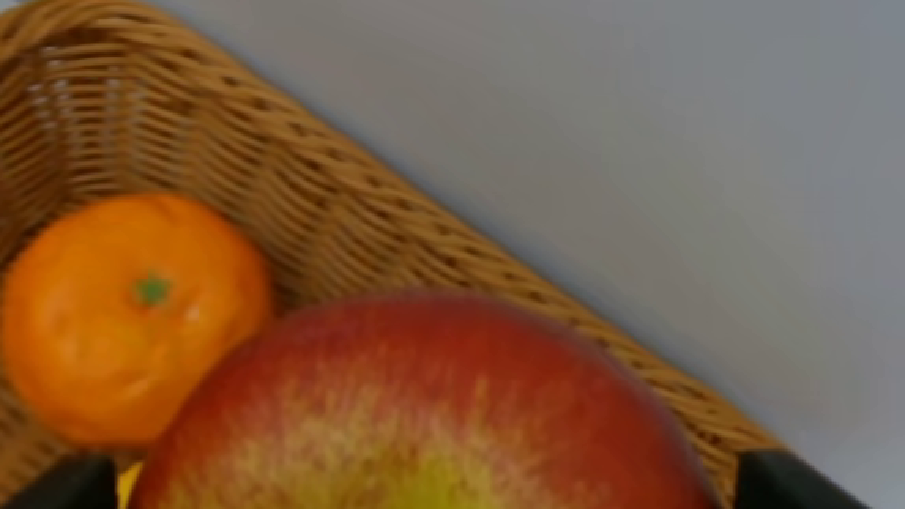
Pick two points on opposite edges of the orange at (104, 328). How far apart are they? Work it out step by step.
Physical span ≈ 7.2 cm
Edges: (27, 408), (216, 214)
Apparent span = √((216 − 27)² + (408 − 214)²) = 271 px
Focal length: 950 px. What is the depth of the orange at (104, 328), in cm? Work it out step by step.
Depth = focal length × physical span ÷ apparent span = 950 × 7.2 ÷ 271 = 25.2 cm
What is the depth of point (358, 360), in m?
0.11
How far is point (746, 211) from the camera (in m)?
0.25
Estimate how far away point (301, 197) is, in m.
0.29
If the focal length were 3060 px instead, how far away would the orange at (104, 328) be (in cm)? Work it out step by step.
Depth = focal length × physical span ÷ apparent span = 3060 × 7.2 ÷ 271 = 81.3 cm
